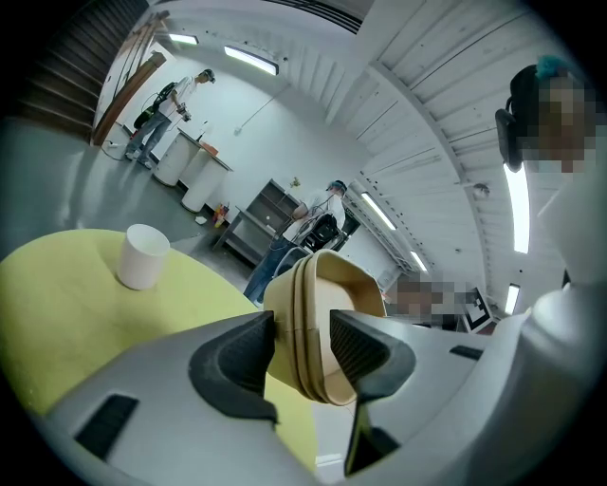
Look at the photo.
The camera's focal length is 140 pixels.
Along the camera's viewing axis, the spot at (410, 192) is 2165 millimetres out.
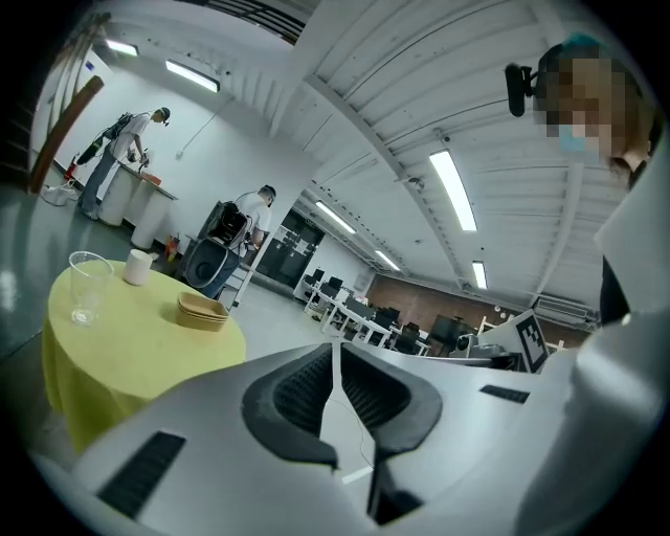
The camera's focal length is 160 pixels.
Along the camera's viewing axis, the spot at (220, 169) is 1702 millimetres out.
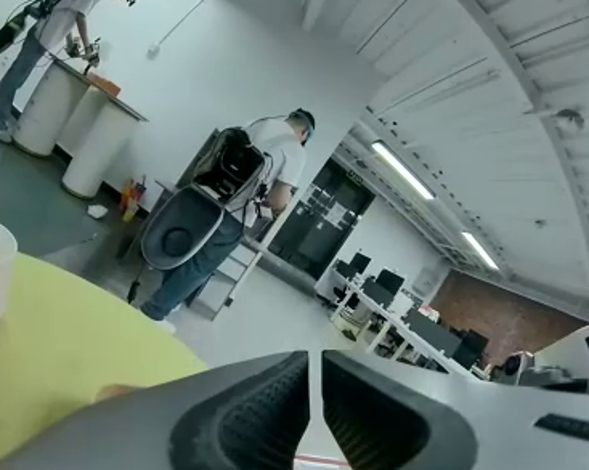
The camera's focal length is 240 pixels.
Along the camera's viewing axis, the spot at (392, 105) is 2492 millimetres out.
